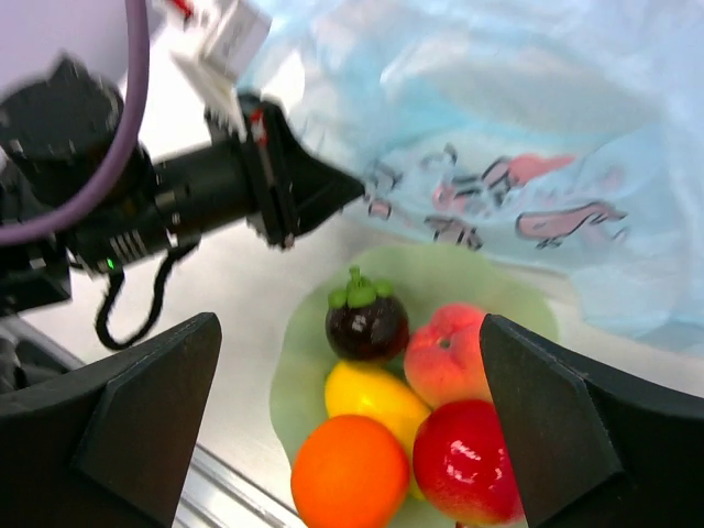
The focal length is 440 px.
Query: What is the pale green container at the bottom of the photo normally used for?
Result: Holding food
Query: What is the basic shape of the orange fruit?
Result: Round, like a ball
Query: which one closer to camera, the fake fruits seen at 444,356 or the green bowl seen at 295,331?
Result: the fake fruits
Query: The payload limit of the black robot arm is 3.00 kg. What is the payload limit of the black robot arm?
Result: The black robot arm's payload limit is 3.00 kg.
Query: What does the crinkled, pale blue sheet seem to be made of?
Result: Thin plastic
